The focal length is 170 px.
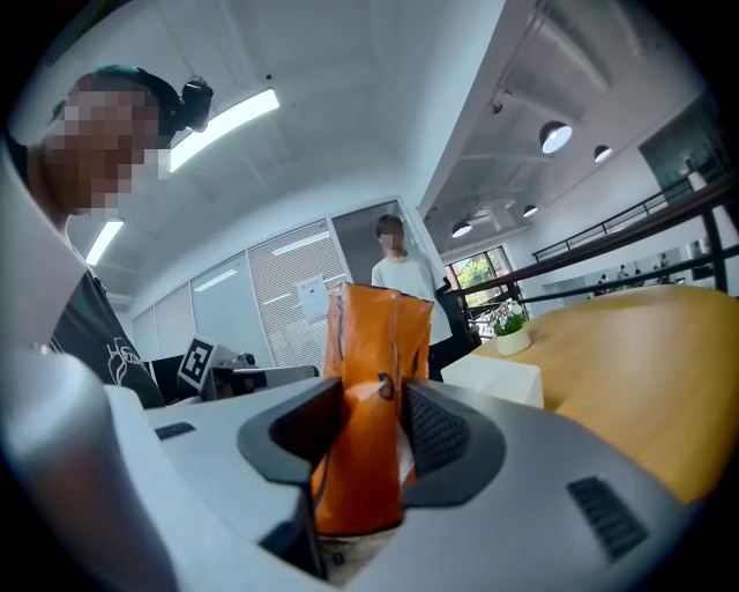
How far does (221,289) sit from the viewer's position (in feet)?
5.37

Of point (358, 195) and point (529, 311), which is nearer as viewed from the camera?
point (358, 195)

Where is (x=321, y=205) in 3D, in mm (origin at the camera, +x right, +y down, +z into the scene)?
(-523, -955, 1749)

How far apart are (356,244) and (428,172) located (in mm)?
1156

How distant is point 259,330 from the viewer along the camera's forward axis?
62.66 inches

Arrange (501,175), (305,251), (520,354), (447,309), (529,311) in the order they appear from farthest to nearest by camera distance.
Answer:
1. (529,311)
2. (501,175)
3. (305,251)
4. (447,309)
5. (520,354)

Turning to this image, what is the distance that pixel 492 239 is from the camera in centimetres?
434.5

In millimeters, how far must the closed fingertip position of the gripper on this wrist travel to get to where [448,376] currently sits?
387

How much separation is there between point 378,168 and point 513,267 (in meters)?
4.88

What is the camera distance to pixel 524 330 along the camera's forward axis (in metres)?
0.47

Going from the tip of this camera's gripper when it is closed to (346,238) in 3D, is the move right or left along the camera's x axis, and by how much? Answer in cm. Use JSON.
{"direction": "left", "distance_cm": 26.6}

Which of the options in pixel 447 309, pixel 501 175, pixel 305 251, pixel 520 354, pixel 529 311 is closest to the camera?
pixel 520 354

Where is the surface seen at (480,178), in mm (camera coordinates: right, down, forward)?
(2451, -2512, 3042)

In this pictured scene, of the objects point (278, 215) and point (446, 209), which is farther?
point (446, 209)

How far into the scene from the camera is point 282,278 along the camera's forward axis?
1.66m

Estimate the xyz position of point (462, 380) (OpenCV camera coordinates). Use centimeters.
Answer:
(22.3, 21.2, 36.3)

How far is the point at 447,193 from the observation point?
3.39 m

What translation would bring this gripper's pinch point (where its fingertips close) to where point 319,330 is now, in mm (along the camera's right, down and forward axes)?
(-475, 305, 1508)

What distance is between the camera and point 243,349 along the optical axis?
156.6 cm

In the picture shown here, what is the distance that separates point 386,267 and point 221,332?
6.345ft

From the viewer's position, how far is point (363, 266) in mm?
2140

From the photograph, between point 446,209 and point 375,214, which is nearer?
point 375,214

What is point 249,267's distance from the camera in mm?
1654

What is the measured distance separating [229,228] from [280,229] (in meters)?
0.73

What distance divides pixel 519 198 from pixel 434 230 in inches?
112.77

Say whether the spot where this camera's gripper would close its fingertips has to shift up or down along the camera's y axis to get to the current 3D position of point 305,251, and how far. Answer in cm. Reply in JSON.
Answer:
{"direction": "up", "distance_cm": 47.5}

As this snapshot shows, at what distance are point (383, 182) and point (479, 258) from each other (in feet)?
13.23
